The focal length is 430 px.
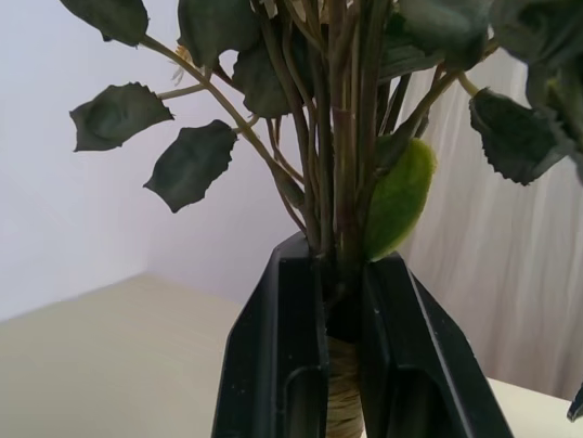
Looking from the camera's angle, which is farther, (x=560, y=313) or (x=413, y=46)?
(x=560, y=313)

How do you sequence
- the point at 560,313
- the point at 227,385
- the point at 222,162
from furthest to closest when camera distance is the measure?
1. the point at 560,313
2. the point at 222,162
3. the point at 227,385

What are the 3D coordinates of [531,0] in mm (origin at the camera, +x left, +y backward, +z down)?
(-38, -66, -34)

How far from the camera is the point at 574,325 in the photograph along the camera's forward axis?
898mm

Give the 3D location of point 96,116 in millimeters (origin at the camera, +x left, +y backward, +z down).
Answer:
(47, -101, -25)

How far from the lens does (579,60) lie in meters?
0.07

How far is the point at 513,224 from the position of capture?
943 mm

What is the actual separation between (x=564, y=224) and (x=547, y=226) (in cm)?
3.0

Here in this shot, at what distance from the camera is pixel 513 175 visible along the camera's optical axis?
0.09 m

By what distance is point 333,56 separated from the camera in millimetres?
73

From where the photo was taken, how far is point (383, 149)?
0.08 m

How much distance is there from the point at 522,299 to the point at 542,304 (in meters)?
0.04

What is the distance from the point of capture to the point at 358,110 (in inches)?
2.93

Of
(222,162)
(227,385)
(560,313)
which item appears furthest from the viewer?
(560,313)

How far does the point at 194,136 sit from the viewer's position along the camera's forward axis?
10.4cm

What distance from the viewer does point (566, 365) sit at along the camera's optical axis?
2.998 feet

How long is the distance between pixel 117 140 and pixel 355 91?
2.45 inches

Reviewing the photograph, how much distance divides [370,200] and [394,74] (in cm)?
2.3

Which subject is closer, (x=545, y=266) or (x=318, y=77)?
(x=318, y=77)

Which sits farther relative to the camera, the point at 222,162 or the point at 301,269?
the point at 222,162

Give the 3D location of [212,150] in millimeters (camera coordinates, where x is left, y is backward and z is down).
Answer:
(19, -103, -17)

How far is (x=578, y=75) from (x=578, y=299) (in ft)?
3.30

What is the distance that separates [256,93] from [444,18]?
1.53 inches
